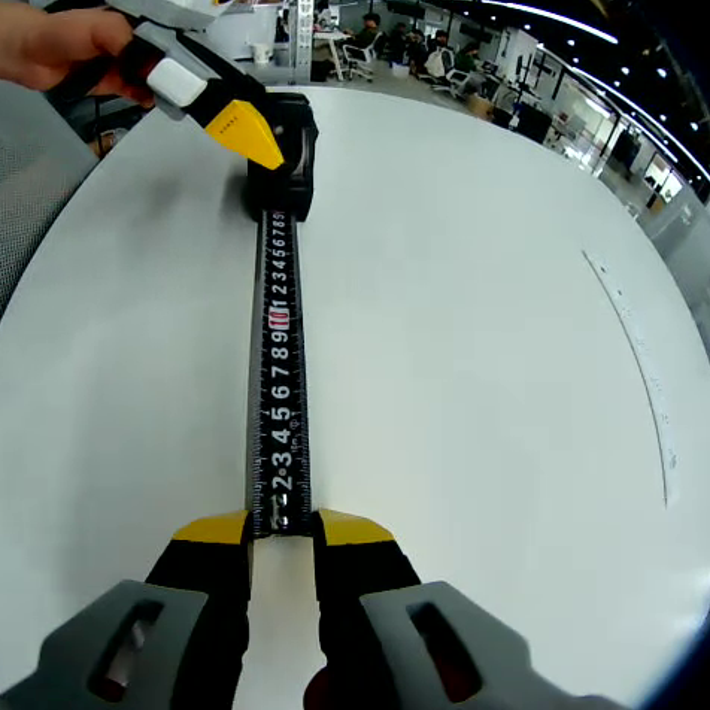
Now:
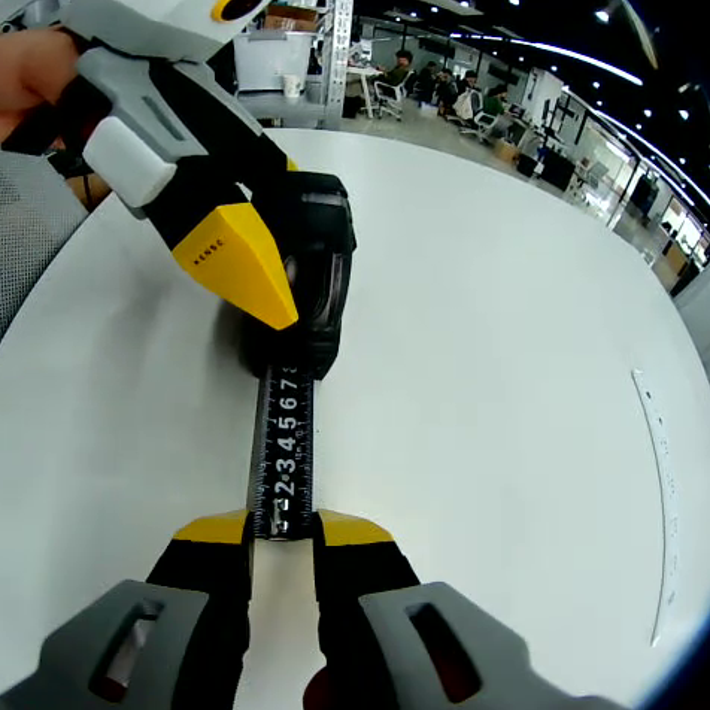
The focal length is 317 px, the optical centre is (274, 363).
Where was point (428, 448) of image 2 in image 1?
[392, 259]
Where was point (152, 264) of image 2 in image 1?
[168, 178]
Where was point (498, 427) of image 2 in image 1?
[449, 254]
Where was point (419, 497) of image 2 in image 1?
[391, 287]
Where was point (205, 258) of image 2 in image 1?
[226, 128]
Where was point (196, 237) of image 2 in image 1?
[221, 117]
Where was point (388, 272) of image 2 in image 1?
[350, 168]
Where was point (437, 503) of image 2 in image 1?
[406, 292]
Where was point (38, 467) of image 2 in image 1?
[84, 311]
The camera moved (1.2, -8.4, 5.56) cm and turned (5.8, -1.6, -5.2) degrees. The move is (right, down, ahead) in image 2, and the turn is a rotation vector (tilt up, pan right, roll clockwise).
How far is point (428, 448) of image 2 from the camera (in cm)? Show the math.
Match in image 1: (392, 259)
Lens distortion: too large to triangulate
Estimated depth ~ 14.1 cm
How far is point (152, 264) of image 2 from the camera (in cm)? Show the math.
Match in image 1: (168, 178)
Lens distortion: too large to triangulate
Estimated depth ~ 21.5 cm
